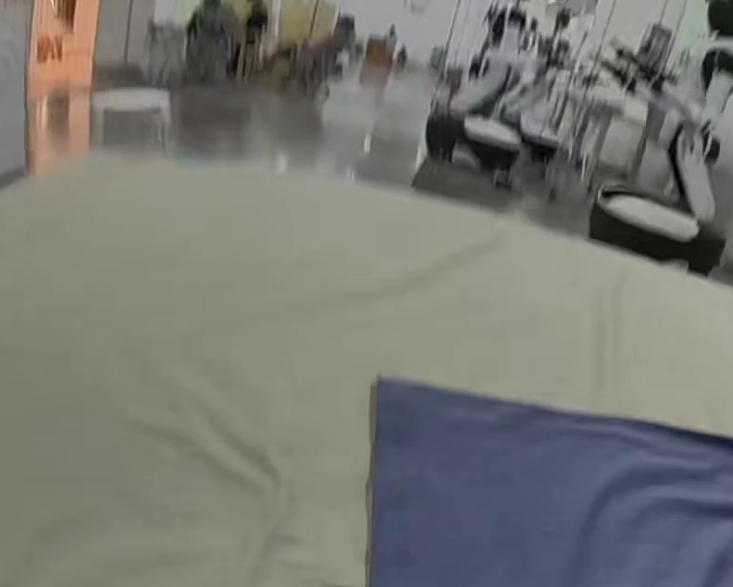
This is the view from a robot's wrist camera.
depth excess of pixel column 66, row 68 over pixel column 443, row 527 (metres): 6.18
pixel column 364, row 522 distance from viewpoint (metres): 0.29
farther of pixel column 595, row 206 and pixel column 17, row 443: pixel column 595, row 206
nearest pick (pixel column 656, row 496, pixel column 93, row 504): pixel column 93, row 504
